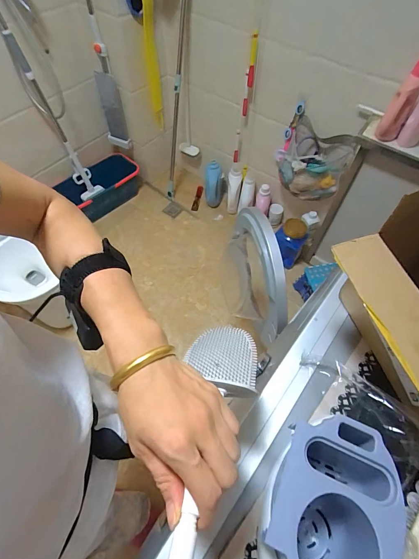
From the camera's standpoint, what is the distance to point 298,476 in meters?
0.280

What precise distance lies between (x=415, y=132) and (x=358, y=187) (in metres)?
0.346

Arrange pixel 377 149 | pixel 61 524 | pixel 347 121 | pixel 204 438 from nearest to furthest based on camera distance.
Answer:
pixel 204 438
pixel 61 524
pixel 377 149
pixel 347 121

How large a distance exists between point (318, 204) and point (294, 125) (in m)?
0.412

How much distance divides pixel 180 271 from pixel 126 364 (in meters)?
1.417

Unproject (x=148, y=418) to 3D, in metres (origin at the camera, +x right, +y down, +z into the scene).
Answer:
(-0.045, 0.105, 0.226)

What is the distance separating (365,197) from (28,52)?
1.533 m

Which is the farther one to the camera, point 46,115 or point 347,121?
point 46,115

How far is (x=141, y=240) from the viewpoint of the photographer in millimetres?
1747

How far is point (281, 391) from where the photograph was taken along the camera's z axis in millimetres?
423

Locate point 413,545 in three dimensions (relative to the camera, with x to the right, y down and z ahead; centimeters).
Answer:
(20.8, 27.0, 29.6)

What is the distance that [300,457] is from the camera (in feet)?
0.950

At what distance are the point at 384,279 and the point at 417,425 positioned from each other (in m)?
0.185

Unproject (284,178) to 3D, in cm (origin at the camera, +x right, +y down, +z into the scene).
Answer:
(38.4, -50.9, 146.8)

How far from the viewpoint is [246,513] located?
0.346 metres

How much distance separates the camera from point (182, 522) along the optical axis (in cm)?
21.3

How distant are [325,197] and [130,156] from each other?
46.49 inches

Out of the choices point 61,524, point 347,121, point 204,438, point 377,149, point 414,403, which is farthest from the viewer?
point 347,121

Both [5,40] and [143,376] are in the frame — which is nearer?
[143,376]

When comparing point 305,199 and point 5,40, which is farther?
point 305,199

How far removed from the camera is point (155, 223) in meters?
1.796

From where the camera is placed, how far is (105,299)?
0.887 ft

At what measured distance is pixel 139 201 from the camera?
1883 mm
